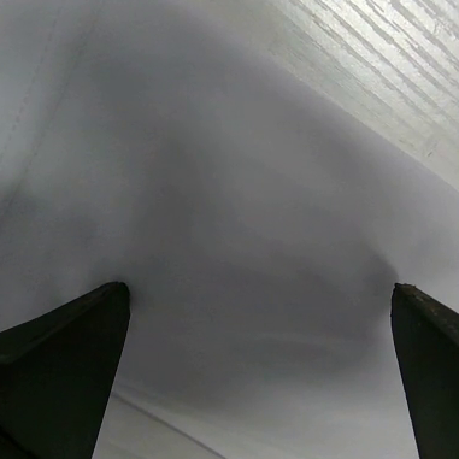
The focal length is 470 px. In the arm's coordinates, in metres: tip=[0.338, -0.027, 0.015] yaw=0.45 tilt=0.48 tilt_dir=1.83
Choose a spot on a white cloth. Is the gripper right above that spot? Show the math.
White cloth: at (129, 146)
Spot straight below the gripper: (256, 287)
Offset right in the picture ≈ -0.034 m
Offset up in the picture ≈ 0.046 m
Picture right, in the arm's axes = (cos(yaw), sin(yaw)) = (cos(0.45), sin(0.45)) = (0.900, 0.435)
Picture up, in the arm's axes = (-sin(yaw), cos(yaw)) = (-0.435, 0.900)
Move = offset right · picture right + offset up · picture up = -0.034 · (0.900, 0.435) + 0.046 · (-0.435, 0.900) = (-0.051, 0.027) m
New position = tip + move = (0.338, -0.027) + (-0.051, 0.027) = (0.287, 0.000) m
Distance to move = √((-0.051)² + 0.027²) = 0.058 m
Lined up (within 0.02 m)? 0.058 ≥ 0.02, so no
